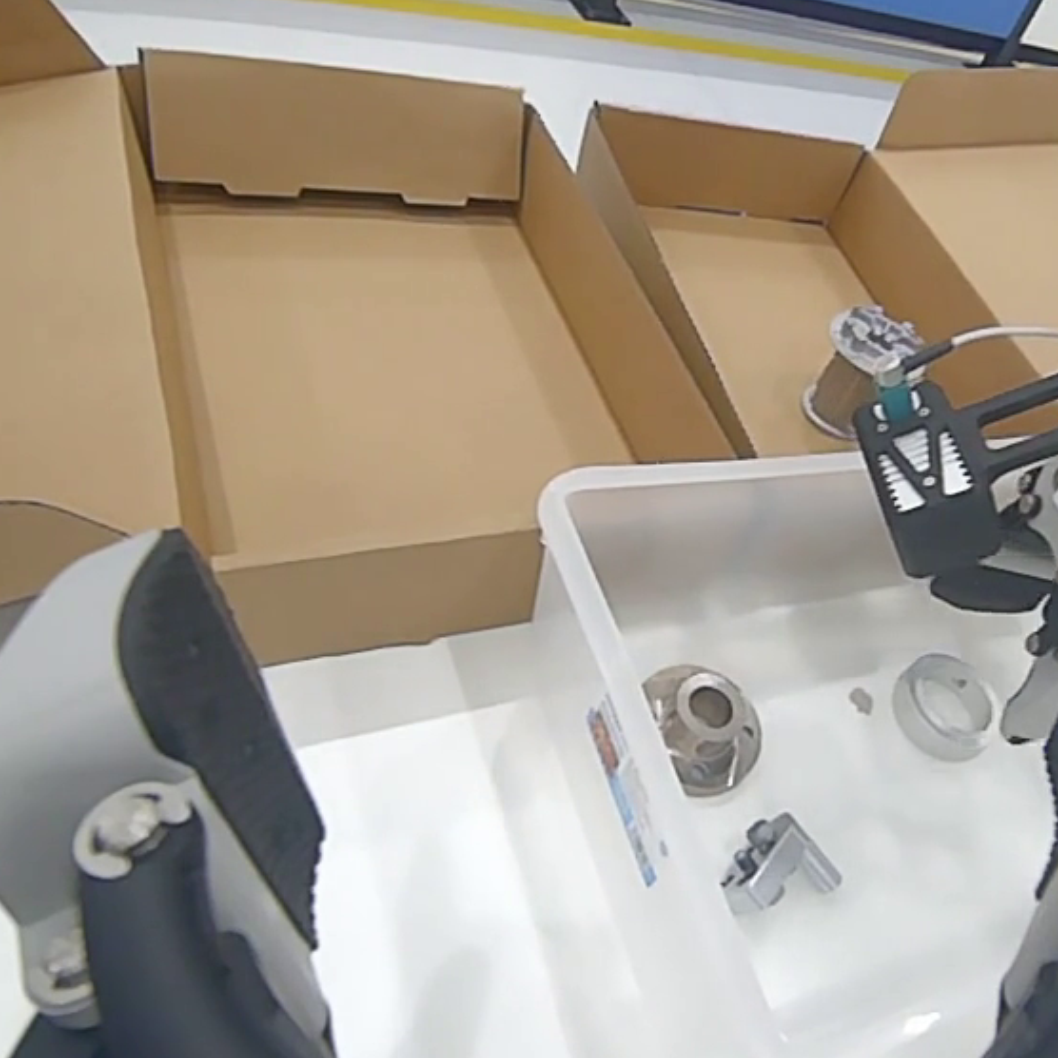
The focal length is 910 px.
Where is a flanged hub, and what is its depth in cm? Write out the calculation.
Position in the image: (703, 733)
Opposite edges: (684, 666), (734, 788)
Span in the image = √((734 - 684)² + (788 - 666)²) = 132 px
Actual span ≈ 5.3 cm
Distance from the camera = focal length × actual span / span in the image = 910 × 5.3 / 132 = 36.5 cm
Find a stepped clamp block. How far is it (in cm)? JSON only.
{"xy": [779, 866], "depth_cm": 34.8}
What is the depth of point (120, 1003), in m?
0.072
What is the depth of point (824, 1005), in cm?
32.9
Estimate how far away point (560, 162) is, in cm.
51.4
